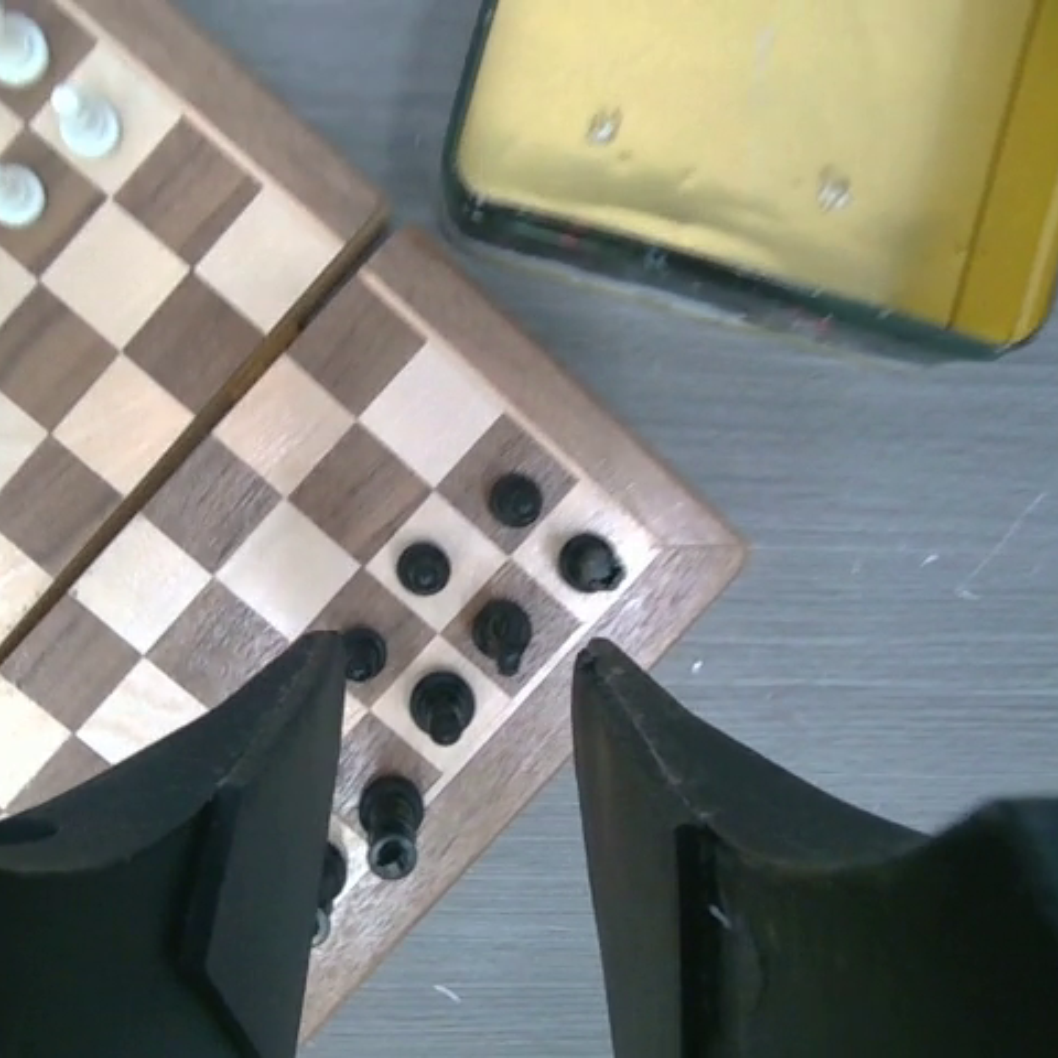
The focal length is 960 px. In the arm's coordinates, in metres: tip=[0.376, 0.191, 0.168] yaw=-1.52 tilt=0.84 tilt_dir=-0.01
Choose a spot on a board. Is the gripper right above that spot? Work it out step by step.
Board: pixel (148, 292)
Going straight down, the gripper lands at: (427, 589)
Offset right in the image ≈ -0.078 m
Offset up in the image ≈ 0.084 m
Image right, in the arm's axes = (cos(yaw), sin(yaw)) = (cos(-1.52), sin(-1.52)) = (0.051, -0.999)
Image up, in the arm's axes = (-sin(yaw), cos(yaw)) = (0.999, 0.051)
Move = offset right × image right + offset up × image up = -0.078 × (0.051, -0.999) + 0.084 × (0.999, 0.051) = (0.080, 0.082) m
Target = tip + move = (0.376, 0.191) + (0.080, 0.082) = (0.456, 0.273) m
Length of the move = √(0.080² + 0.082²) = 0.115 m
Lined up (within 0.02 m)? 0.115 ≥ 0.02, so no
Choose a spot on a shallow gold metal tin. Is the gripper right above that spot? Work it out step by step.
Shallow gold metal tin: pixel (803, 155)
Going straight down, the gripper lands at: (427, 589)
Offset right in the image ≈ 0.120 m
Offset up in the image ≈ 0.136 m
Image right, in the arm's axes = (cos(yaw), sin(yaw)) = (cos(-1.52), sin(-1.52)) = (0.051, -0.999)
Image up, in the arm's axes = (-sin(yaw), cos(yaw)) = (0.999, 0.051)
Move = offset right × image right + offset up × image up = 0.120 × (0.051, -0.999) + 0.136 × (0.999, 0.051) = (0.142, -0.113) m
Target = tip + move = (0.376, 0.191) + (0.142, -0.113) = (0.518, 0.078) m
Length of the move = √(0.142² + (-0.113)²) = 0.181 m
Lined up (within 0.02 m)? 0.181 ≥ 0.02, so no
